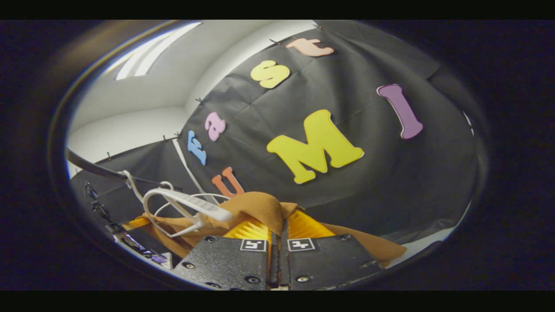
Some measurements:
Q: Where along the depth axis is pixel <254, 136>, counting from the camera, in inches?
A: 25.7 in
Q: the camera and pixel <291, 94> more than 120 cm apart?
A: no
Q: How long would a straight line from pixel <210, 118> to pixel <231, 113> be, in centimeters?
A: 21.6 cm
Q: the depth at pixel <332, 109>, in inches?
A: 17.1 in
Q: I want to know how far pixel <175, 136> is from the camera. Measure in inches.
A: 38.1 in
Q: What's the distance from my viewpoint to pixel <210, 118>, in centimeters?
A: 77.4 cm
